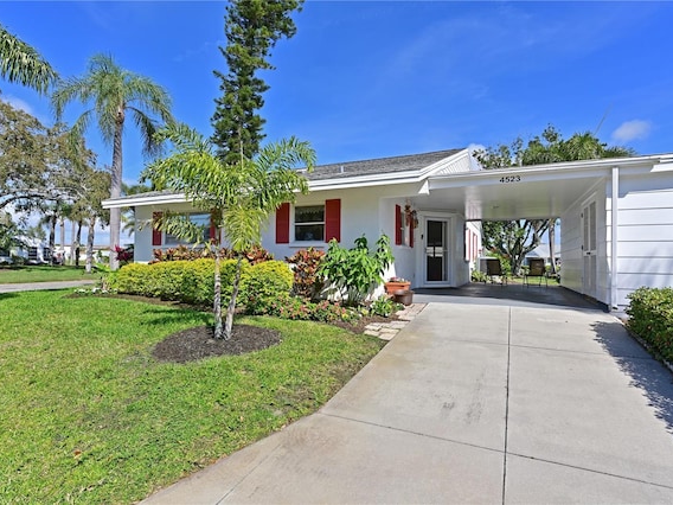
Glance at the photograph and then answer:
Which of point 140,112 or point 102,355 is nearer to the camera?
point 102,355

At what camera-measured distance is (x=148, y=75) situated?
530 inches

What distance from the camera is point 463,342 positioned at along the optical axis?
486cm

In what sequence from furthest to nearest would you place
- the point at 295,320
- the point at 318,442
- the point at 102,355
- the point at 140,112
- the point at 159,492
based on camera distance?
the point at 140,112, the point at 295,320, the point at 102,355, the point at 318,442, the point at 159,492

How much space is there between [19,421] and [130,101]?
13.7 meters

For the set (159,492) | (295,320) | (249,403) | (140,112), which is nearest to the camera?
(159,492)

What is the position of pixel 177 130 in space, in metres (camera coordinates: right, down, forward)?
(-2.09, -1.59, 4.57)

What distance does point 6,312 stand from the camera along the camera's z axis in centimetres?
653

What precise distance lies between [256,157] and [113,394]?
10.5 ft

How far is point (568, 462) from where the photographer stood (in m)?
2.26

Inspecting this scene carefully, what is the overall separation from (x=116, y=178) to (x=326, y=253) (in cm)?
974

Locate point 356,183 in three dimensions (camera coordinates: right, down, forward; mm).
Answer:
(414, -1472, 7397)

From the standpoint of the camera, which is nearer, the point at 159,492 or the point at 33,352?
the point at 159,492

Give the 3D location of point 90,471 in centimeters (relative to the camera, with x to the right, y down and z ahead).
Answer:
(-156, 139, 221)

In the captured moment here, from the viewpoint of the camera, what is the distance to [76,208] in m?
24.7

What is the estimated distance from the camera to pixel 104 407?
3.08 m

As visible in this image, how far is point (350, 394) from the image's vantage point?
3.38m

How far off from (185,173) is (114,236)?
10.7 metres

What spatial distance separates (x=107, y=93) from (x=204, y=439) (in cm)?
1456

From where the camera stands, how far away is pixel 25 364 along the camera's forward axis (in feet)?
13.5

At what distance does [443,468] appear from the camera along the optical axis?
87.1 inches

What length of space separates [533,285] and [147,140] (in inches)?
649
